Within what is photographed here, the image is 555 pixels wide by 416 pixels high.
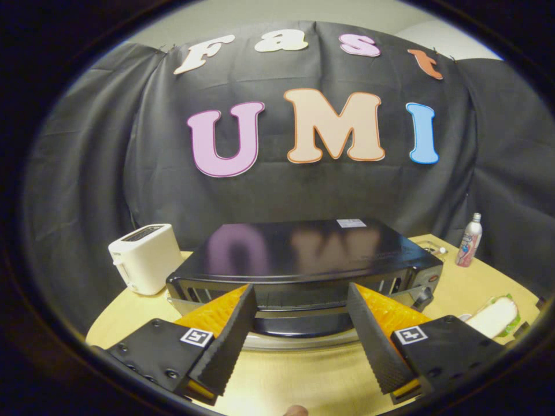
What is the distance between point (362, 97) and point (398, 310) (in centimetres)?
71.7

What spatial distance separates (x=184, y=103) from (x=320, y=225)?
0.708 m

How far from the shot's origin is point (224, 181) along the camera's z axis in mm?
627

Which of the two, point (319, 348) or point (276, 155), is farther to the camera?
point (276, 155)

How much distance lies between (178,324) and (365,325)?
106 mm

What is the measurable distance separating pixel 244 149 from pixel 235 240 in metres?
0.415

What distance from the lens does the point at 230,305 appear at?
0.110 metres

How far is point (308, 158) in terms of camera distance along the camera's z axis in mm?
592

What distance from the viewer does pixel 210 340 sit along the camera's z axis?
0.063 metres

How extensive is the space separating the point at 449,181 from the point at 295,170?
2.271 feet

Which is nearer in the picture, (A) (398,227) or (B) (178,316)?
(B) (178,316)

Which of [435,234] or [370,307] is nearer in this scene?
[370,307]

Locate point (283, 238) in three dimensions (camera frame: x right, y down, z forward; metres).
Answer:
(0.009, 0.053, 0.288)

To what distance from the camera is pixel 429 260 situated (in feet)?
0.535

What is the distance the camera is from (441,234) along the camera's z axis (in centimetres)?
64.5

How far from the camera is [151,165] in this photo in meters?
0.627

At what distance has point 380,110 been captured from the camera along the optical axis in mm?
526

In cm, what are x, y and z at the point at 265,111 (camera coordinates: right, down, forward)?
(-5.3, -36.7, 55.8)

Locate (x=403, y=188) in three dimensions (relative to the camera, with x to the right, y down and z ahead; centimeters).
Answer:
(47.1, -9.1, 60.2)

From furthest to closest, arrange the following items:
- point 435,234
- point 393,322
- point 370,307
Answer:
1. point 435,234
2. point 370,307
3. point 393,322

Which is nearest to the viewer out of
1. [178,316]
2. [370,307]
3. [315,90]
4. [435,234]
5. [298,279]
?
[370,307]

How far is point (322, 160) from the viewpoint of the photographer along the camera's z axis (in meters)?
0.593

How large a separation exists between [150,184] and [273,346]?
756 millimetres
